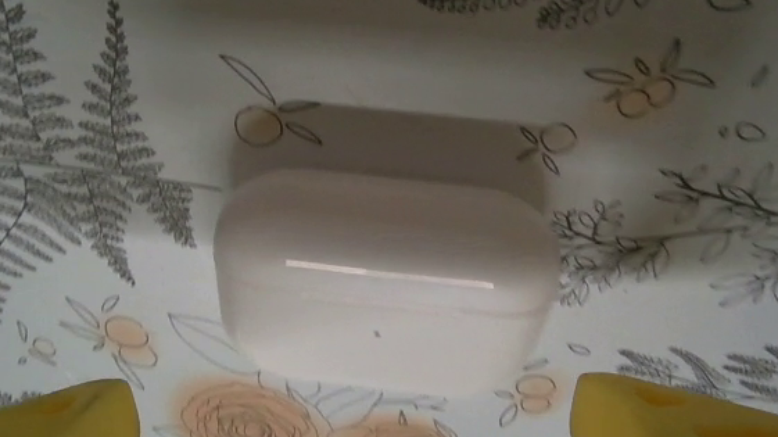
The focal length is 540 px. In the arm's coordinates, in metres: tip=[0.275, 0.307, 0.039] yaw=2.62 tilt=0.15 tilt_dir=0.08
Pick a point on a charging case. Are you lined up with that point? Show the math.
Charging case: pixel (386, 278)
Where the gripper would land: (357, 382)
Error right in the picture ≈ 0.005 m
Error up in the picture ≈ 0.024 m
Picture right, in the arm's axes = (cos(yaw), sin(yaw)) = (cos(2.62), sin(2.62)) = (-0.867, 0.498)
Picture up, in the arm's axes = (-sin(yaw), cos(yaw)) = (-0.498, -0.867)
Move = error right × picture right + error up × picture up = 0.005 × (-0.867, 0.498) + 0.024 × (-0.498, -0.867) = (-0.016, -0.018) m
Target = tip + move = (0.275, 0.307) + (-0.016, -0.018) = (0.259, 0.289) m
Distance to move = √((-0.016)² + (-0.018)²) = 0.024 m
Lined up (within 0.02 m)? 0.024 ≥ 0.02, so no
